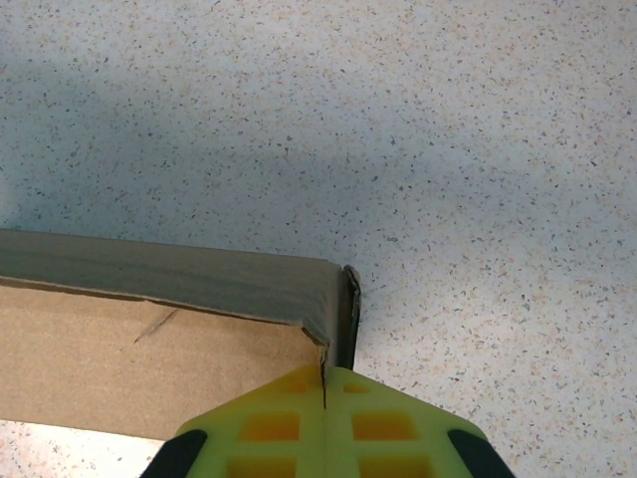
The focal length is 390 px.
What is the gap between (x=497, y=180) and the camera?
28.2 cm

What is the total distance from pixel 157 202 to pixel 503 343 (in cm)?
26.6

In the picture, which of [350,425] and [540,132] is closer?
[350,425]

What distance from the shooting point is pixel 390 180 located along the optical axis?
28.6 cm

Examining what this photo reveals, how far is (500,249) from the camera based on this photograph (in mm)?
273

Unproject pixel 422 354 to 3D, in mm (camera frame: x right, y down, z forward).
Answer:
(69, 75, 262)

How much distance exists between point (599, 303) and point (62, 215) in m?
0.393

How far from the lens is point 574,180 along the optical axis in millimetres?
279

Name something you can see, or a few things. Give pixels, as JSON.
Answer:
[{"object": "box wall", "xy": [304, 291]}]

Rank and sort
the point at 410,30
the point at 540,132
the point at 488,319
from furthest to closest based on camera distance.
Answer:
the point at 410,30
the point at 540,132
the point at 488,319

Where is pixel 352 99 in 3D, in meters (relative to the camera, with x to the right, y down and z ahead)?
(0.025, -0.111, 0.300)

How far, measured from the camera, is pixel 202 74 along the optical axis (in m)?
0.311

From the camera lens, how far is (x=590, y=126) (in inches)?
11.25

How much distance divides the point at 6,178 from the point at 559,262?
0.419m

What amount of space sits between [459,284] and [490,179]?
0.080 metres

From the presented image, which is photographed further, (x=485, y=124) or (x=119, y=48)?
(x=119, y=48)

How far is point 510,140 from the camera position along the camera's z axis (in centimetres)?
28.7

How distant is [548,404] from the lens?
252 mm
